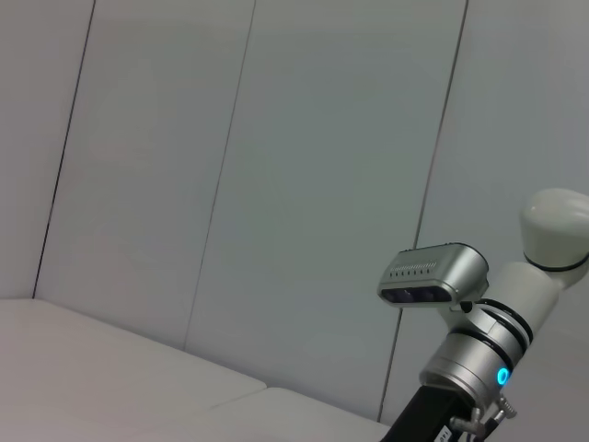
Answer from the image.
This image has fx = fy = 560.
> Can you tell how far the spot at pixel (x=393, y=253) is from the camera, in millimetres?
Maybe 885mm.
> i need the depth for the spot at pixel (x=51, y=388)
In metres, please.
Around 0.720m.
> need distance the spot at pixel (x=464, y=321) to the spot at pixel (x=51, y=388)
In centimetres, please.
roughly 52.7cm
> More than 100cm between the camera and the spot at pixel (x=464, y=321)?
No
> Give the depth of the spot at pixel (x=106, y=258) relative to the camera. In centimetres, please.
It's 113.9cm away.
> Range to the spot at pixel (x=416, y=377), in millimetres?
About 852mm from the camera.
